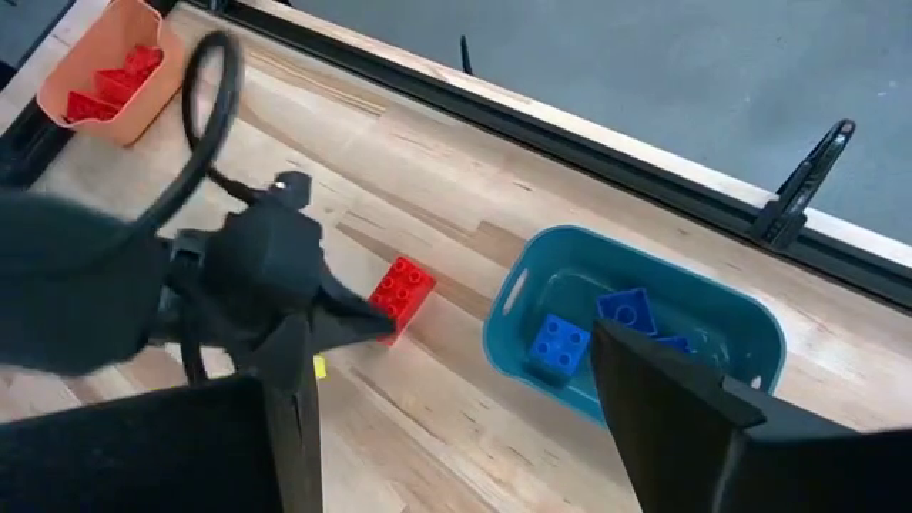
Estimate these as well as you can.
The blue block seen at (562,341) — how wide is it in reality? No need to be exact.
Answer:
0.03m
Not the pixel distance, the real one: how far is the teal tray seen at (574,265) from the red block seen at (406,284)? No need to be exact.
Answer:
0.13m
